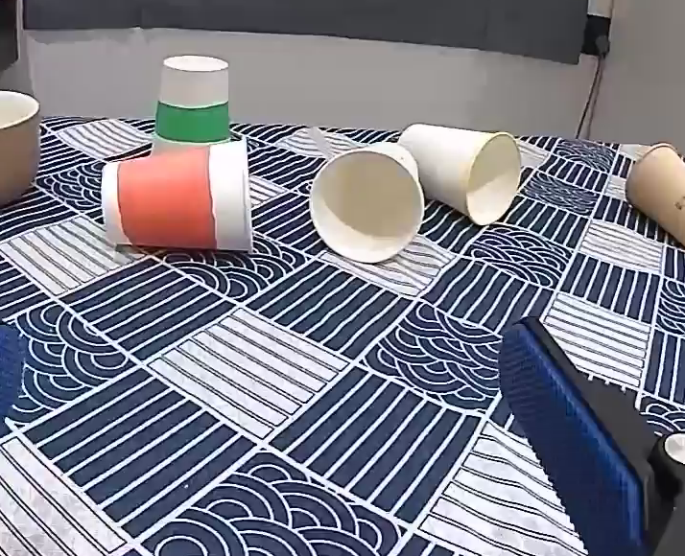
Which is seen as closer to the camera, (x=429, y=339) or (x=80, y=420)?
(x=80, y=420)

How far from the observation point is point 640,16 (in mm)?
1040

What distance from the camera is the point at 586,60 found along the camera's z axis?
117.7 cm

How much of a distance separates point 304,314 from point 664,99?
1007 mm

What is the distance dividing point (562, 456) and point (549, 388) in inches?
0.48

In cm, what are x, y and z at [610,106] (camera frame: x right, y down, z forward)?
(60.4, -34.5, 117.8)

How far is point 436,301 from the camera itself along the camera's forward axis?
14.38 inches

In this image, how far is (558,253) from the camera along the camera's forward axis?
0.437 m

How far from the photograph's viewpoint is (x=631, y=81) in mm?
1102

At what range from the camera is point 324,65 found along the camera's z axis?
108.0 centimetres

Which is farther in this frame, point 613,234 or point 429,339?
point 613,234

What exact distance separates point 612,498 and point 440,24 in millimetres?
1136

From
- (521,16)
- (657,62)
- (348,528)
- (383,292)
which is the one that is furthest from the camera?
(521,16)

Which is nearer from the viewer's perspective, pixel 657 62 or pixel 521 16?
pixel 657 62

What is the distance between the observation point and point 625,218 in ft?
1.652

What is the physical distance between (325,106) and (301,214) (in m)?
0.743

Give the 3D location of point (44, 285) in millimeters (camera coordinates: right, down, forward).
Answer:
(-172, 10, 316)

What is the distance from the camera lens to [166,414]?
0.834 feet

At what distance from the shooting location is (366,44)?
1.071m

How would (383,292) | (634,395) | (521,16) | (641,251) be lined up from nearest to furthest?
1. (634,395)
2. (383,292)
3. (641,251)
4. (521,16)

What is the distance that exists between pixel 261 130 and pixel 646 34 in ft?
2.986

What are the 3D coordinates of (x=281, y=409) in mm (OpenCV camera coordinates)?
(-27, 62, 272)

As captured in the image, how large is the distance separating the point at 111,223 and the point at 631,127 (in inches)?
44.03
